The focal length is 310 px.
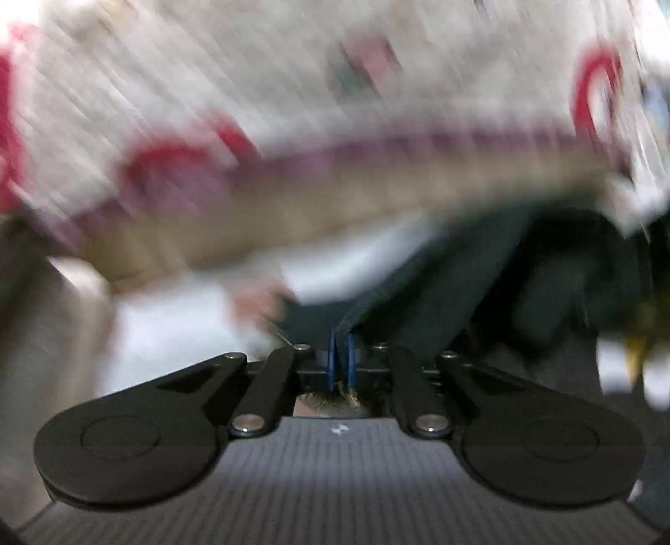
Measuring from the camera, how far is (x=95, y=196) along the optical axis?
10.93 inches

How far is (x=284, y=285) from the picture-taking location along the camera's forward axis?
33.5 centimetres

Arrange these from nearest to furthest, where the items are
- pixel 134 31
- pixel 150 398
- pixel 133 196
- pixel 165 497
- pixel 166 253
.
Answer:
1. pixel 165 497
2. pixel 150 398
3. pixel 134 31
4. pixel 133 196
5. pixel 166 253

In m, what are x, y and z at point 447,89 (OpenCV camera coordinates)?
(0.128, -0.201, 0.317)

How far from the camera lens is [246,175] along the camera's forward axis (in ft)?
1.063

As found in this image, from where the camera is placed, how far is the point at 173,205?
0.288 m

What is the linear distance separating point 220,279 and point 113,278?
0.170 metres

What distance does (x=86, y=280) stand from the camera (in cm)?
27.2

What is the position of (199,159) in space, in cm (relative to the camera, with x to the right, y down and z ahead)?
(-13.5, -9.7, 27.3)

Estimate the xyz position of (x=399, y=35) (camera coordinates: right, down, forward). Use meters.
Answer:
(0.065, -0.241, 0.272)

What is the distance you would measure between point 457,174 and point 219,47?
0.329 metres

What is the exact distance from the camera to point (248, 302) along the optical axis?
1.047 feet

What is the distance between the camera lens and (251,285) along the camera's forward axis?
1.114ft

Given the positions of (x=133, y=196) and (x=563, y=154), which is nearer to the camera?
(x=133, y=196)

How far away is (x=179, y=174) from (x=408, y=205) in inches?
11.09

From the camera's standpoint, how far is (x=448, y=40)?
0.282 m

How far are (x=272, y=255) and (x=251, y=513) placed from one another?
0.352 metres

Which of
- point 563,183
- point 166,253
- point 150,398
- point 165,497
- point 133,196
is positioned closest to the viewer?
point 165,497

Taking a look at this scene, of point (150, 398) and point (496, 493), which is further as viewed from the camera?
point (150, 398)

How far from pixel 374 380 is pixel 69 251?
0.390 metres

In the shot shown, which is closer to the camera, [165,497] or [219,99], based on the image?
[165,497]

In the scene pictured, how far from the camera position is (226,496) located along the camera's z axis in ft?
0.132

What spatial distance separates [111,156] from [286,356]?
323 mm
